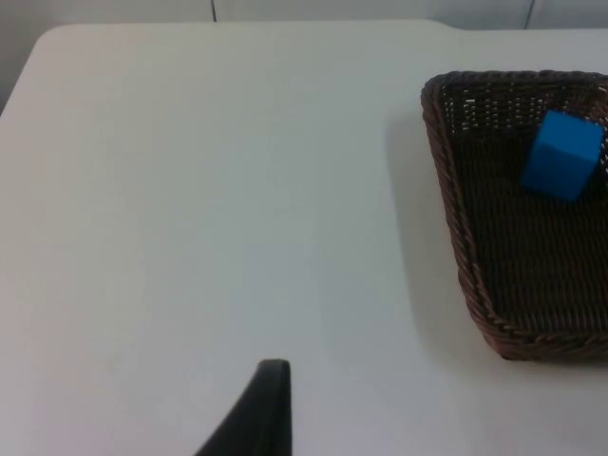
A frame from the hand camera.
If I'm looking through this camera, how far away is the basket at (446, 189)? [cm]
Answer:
approximately 45.5 centimeters
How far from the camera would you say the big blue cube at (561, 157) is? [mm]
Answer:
approximately 489 millimeters
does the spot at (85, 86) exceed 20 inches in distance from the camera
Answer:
yep
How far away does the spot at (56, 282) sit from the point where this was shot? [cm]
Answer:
approximately 48.1 centimeters
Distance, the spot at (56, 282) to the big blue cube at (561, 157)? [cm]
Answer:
approximately 43.0 centimeters
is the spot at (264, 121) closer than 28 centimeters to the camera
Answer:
nope
